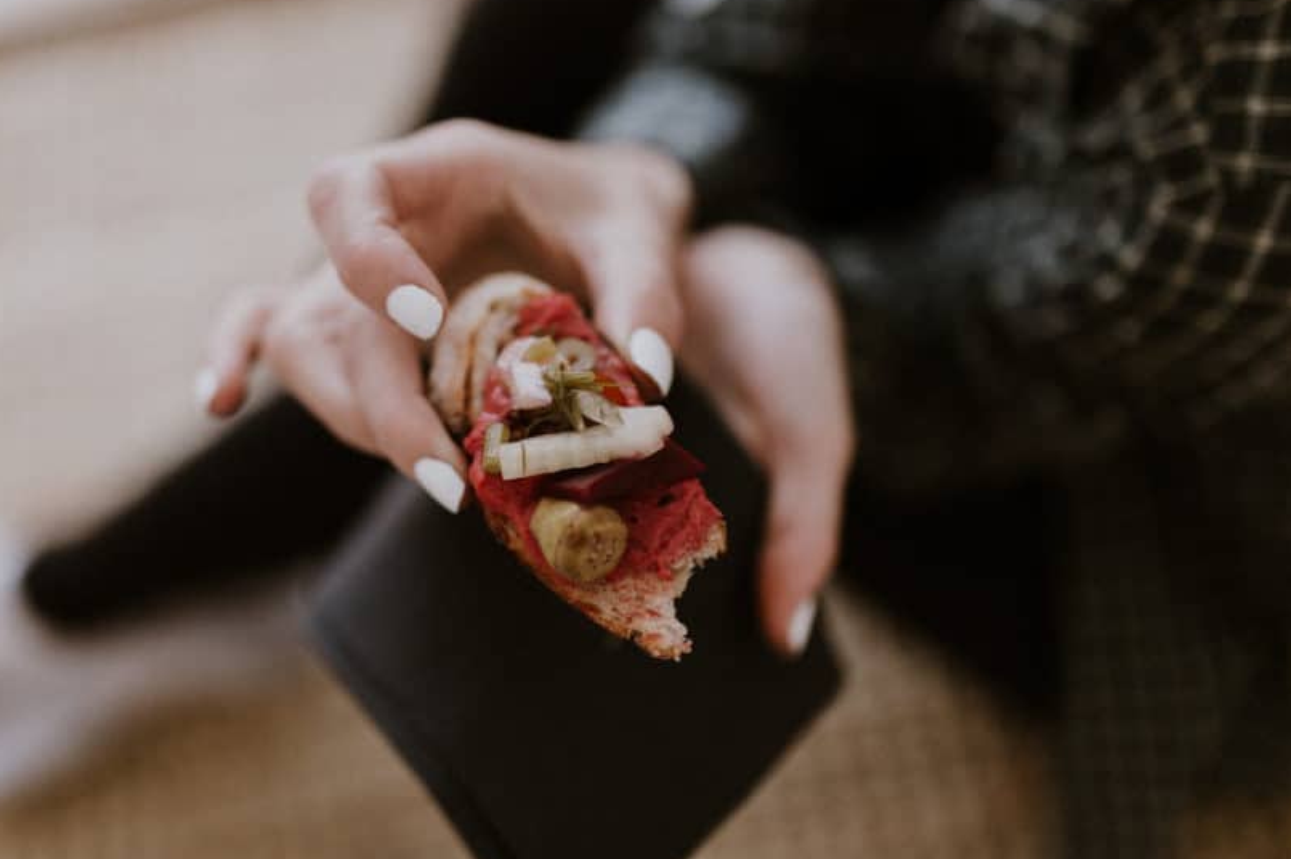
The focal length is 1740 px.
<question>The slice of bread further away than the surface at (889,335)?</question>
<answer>No</answer>
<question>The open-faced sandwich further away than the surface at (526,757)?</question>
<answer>No</answer>
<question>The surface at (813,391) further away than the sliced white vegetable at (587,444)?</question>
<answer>Yes</answer>
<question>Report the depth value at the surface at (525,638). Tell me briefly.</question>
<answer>Depth: 42.7 centimetres.</answer>
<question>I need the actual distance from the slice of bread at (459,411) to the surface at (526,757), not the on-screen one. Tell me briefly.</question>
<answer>Just about 9.8 centimetres.</answer>
